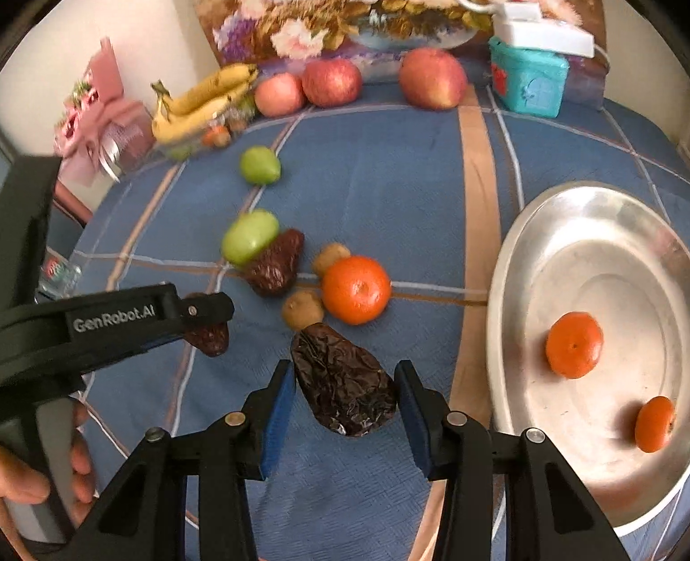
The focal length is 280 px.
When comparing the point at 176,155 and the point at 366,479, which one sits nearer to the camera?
the point at 366,479

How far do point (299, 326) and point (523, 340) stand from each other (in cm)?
13.5

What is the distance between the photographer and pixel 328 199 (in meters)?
0.224

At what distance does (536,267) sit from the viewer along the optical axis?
145 mm

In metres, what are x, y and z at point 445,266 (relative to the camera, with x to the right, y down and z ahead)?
(0.065, -0.010, 0.171)

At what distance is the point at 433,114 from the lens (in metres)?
0.244

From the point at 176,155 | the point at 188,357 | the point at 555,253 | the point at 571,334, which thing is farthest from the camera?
the point at 176,155

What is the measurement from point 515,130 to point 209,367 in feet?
1.159

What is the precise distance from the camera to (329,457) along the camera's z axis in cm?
13.6

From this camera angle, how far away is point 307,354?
0.120 metres

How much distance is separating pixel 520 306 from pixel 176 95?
2.340ft

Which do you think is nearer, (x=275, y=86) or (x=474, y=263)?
(x=474, y=263)

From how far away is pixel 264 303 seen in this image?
0.645 feet

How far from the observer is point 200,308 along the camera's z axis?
0.132m

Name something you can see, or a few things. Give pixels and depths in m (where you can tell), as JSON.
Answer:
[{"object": "teal box", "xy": [528, 78]}, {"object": "pink gift box", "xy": [102, 122]}, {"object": "steel plate", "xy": [523, 257], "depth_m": 0.137}, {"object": "glass", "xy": [57, 275]}]

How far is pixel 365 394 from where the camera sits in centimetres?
10.0

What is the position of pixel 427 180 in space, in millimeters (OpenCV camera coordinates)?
(65, -80, 203)

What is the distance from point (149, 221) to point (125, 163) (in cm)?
38.2
